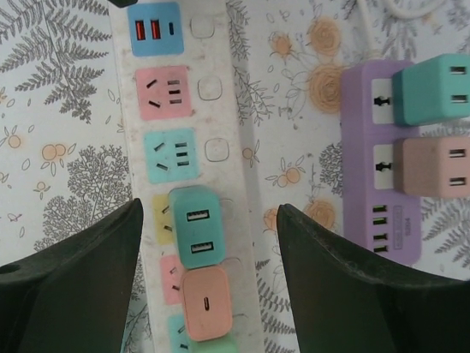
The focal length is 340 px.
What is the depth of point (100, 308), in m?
0.094
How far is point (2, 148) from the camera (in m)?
0.234
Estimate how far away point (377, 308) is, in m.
0.058
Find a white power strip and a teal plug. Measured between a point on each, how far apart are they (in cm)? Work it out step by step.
White power strip: at (212, 118), depth ≈ 22.9 cm
Teal plug: at (432, 90), depth ≈ 21.5 cm
Difference across the image ≈ 14.3 cm
Depth difference = 22.9 - 21.5 = 1.4 cm
Straight-line distance = √(difference across the image² + depth difference²) = √(14.3² + 1.4²) = 14.4 cm
